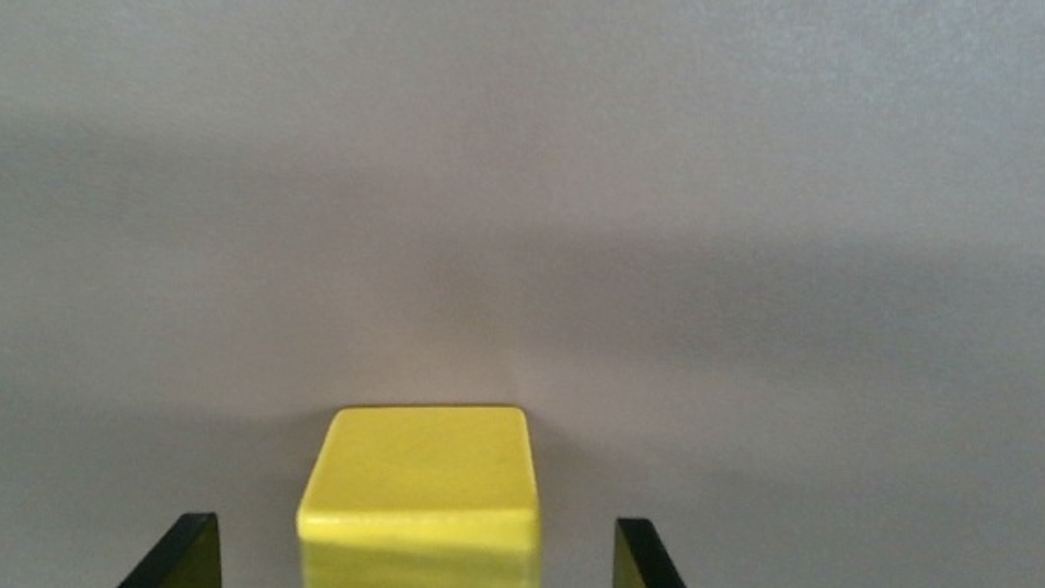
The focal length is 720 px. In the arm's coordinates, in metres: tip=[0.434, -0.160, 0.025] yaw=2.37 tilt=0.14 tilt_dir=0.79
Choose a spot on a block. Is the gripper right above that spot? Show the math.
Block: pixel (423, 555)
Going straight down, the gripper lands at: (423, 540)
Error right in the image ≈ 0.000 m
Error up in the image ≈ 0.003 m
Image right, in the arm's axes = (cos(yaw), sin(yaw)) = (cos(2.37), sin(2.37)) = (-0.717, 0.697)
Image up, in the arm's axes = (-sin(yaw), cos(yaw)) = (-0.697, -0.717)
Move = error right * image right + error up * image up = 0.000 * (-0.717, 0.697) + 0.003 * (-0.697, -0.717) = (-0.002, -0.002) m
Target = tip + move = (0.434, -0.160) + (-0.002, -0.002) = (0.432, -0.162) m
Length of the move = sqrt((-0.002)^2 + (-0.002)^2) = 0.003 m
Lined up (within 0.02 m)? 0.003 < 0.02, so yes
